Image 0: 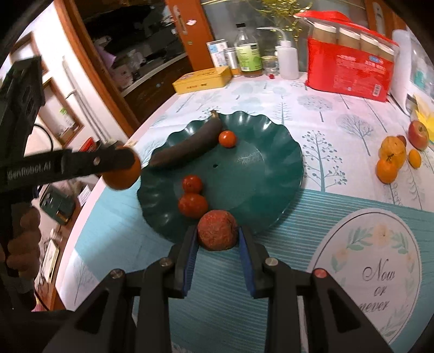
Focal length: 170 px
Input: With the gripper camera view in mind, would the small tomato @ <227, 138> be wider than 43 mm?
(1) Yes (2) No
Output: 2
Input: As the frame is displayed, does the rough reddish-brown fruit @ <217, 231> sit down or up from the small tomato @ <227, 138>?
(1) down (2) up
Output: 1
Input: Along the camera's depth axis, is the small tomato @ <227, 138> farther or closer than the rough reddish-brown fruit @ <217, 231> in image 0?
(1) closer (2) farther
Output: 2
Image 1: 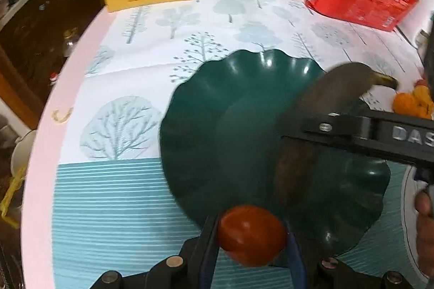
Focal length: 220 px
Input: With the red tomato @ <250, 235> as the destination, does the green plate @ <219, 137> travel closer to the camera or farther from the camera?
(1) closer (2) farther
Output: 1
